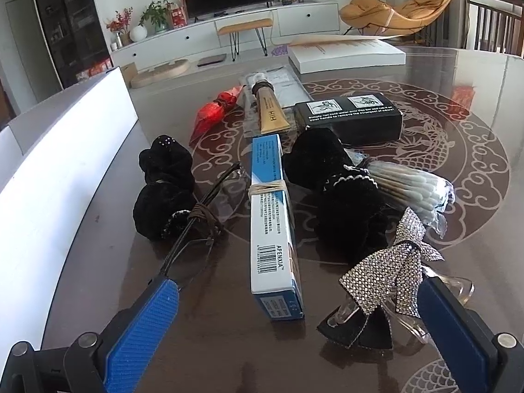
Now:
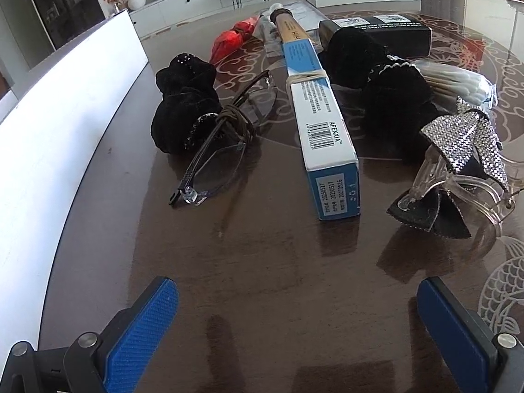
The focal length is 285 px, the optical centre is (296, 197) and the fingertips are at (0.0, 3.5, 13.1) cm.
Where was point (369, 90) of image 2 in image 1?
[324, 199]
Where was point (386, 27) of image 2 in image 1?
[357, 115]
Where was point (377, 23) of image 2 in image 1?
[349, 109]
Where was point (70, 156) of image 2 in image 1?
[61, 224]
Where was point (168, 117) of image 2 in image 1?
[146, 209]
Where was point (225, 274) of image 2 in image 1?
[191, 357]
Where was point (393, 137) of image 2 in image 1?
[341, 247]
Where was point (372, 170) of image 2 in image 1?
[322, 272]
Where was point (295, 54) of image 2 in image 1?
[261, 157]
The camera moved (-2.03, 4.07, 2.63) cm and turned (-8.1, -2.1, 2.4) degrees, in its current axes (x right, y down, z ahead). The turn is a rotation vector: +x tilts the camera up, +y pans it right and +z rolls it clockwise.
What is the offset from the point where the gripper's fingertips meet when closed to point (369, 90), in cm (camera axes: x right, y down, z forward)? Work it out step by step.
Match in image 1: (324, 199)
Lens distortion: too large to triangulate
Depth ≈ 16.4 cm
Right of the camera ≈ 4.6 cm
Down from the camera ≈ -6.6 cm
Offset = (right, down, depth) - fingertips = (4.6, -6.6, 16.4) - (0.0, 3.5, 13.1) = (4.6, -10.1, 3.3) cm
If I closed now, would that point be between the fingertips? no
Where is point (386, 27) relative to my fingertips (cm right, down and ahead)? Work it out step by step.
Match in image 1: (357, 115)
Lens distortion: too large to triangulate
Depth ≈ 22.8 cm
Right of the camera ≈ 8.7 cm
Down from the camera ≈ -16.3 cm
Offset = (right, down, depth) - fingertips = (8.7, -16.3, 22.8) - (0.0, 3.5, 13.1) = (8.7, -19.8, 9.7) cm
If I closed now, would that point be between the fingertips? no
